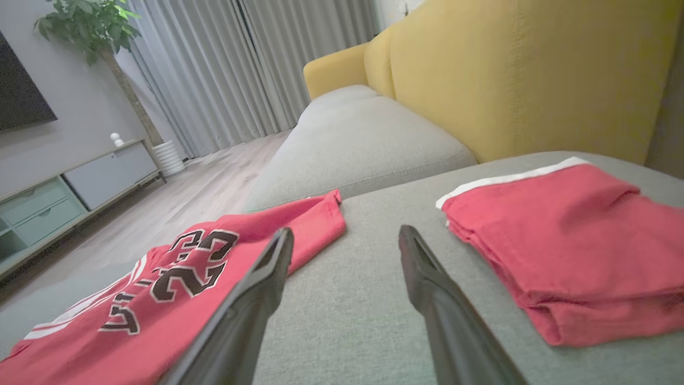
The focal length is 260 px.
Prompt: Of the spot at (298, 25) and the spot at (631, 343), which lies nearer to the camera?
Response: The spot at (631, 343)

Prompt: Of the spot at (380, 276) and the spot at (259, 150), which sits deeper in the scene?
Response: The spot at (259, 150)

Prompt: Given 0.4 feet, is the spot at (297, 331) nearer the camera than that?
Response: No

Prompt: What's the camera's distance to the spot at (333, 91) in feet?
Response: 7.8 feet

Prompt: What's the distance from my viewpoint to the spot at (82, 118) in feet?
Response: 7.6 feet

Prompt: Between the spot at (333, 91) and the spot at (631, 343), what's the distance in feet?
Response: 8.3 feet

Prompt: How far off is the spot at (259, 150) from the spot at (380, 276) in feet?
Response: 9.4 feet

